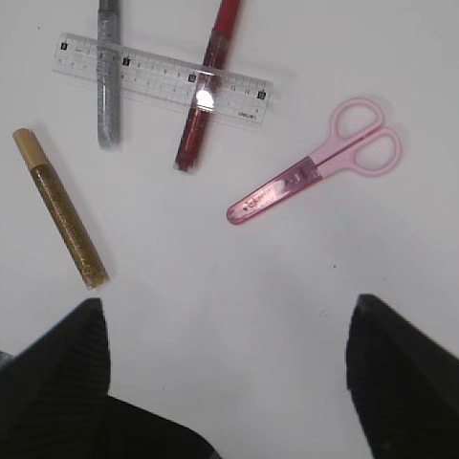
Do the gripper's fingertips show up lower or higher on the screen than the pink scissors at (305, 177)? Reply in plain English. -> In the image, the gripper's fingertips appear lower than the pink scissors at (305, 177).
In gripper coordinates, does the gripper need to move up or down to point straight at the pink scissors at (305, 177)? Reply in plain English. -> You'd move down.
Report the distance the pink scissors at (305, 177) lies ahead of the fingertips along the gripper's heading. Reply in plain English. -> 19.3 cm more.
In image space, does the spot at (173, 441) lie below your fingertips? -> Yes.
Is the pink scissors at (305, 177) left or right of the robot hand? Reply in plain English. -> That's right.
